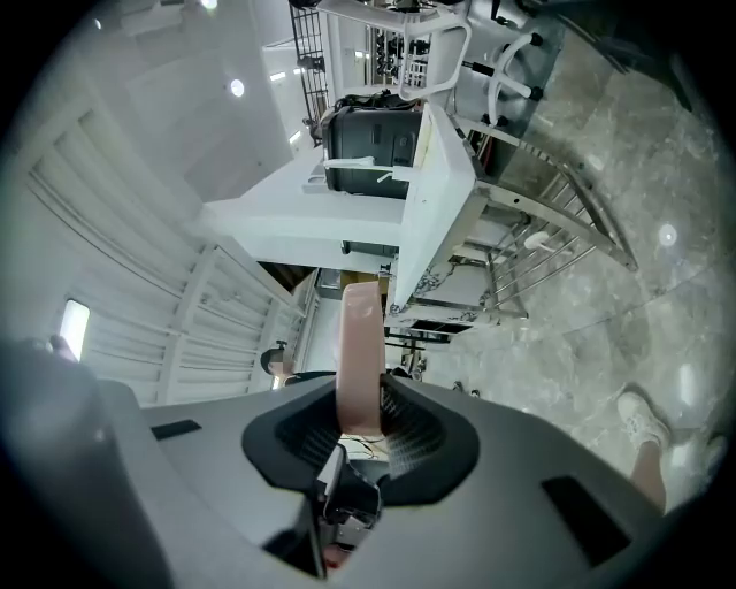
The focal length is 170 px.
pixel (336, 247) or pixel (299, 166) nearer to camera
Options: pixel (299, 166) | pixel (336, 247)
pixel (336, 247)
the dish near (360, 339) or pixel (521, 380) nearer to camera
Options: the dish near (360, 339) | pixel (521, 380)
the dish near (360, 339)
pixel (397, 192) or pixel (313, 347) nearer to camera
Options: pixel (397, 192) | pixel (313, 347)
pixel (397, 192)
